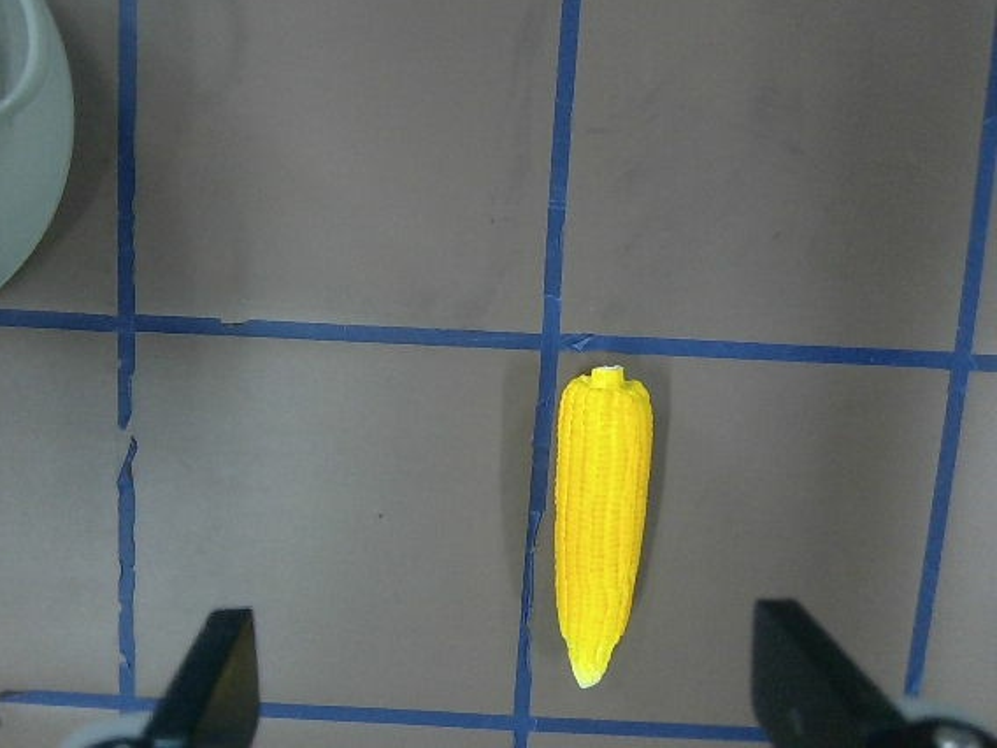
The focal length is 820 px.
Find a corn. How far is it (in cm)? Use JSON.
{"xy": [604, 436], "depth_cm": 42.7}
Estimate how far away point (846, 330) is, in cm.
46.1
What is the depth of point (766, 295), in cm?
45.9
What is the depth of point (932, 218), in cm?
45.1
